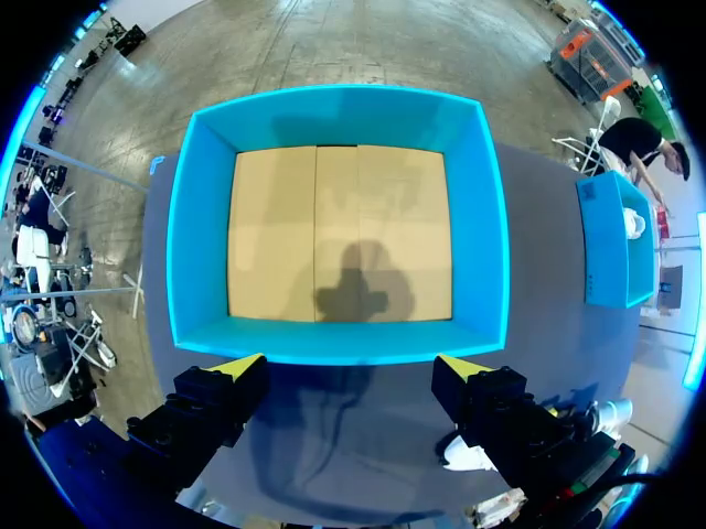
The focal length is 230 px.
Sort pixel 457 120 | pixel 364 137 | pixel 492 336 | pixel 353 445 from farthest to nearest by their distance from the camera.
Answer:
pixel 353 445
pixel 364 137
pixel 457 120
pixel 492 336

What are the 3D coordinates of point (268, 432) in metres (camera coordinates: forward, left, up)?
(0.344, 0.157, -0.309)

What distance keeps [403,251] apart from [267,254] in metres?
0.20

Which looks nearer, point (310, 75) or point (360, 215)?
point (360, 215)

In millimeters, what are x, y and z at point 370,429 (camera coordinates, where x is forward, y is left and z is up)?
(345, -34, -284)

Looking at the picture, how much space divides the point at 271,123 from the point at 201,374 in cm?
31.9

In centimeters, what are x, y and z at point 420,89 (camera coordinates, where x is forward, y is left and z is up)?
(20.3, -8.1, 21.0)

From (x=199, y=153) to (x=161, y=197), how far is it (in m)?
0.21

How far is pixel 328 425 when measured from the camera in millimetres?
345

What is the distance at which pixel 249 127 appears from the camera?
0.27m

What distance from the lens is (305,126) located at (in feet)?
0.92

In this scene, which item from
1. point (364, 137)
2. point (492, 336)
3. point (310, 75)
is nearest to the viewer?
point (492, 336)

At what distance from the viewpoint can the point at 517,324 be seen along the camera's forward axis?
346 mm

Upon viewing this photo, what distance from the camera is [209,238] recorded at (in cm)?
28.5

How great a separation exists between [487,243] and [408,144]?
202mm

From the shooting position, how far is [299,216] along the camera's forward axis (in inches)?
13.32

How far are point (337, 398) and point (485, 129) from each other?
0.44 metres

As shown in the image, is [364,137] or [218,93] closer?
[364,137]

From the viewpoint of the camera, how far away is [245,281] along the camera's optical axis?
0.34 metres

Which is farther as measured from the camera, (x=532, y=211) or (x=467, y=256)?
(x=532, y=211)

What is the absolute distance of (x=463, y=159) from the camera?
27.1 cm

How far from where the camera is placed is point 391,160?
338mm

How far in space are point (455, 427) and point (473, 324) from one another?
0.25 metres
